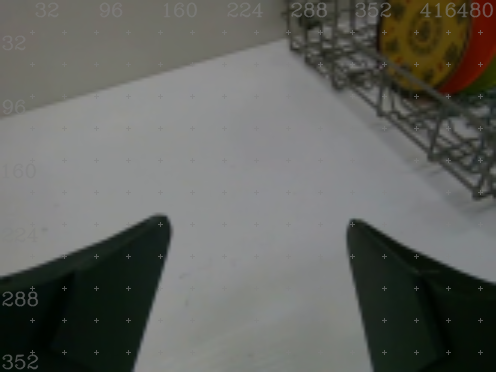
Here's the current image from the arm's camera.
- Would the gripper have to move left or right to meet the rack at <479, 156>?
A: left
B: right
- B
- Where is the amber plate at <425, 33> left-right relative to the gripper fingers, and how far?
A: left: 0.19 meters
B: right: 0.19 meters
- B
